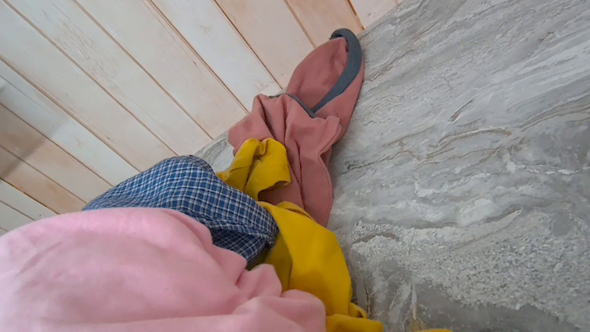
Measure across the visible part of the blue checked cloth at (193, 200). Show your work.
Actual size ~ 10.7 cm
Edges: (128, 179), (276, 227)
Size in the image = sqrt((276 - 128)**2 + (227 - 179)**2) = 156 px
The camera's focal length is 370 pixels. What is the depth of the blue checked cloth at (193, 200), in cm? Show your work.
Distance = focal length * actual size / size in the image = 370 * 10.7 / 156 = 25.4 cm
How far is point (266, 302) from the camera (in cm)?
17.5
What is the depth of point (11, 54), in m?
0.490
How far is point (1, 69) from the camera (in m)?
0.505
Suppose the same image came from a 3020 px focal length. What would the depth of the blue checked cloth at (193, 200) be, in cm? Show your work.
Distance = focal length * actual size / size in the image = 3020 * 10.7 / 156 = 207.1 cm
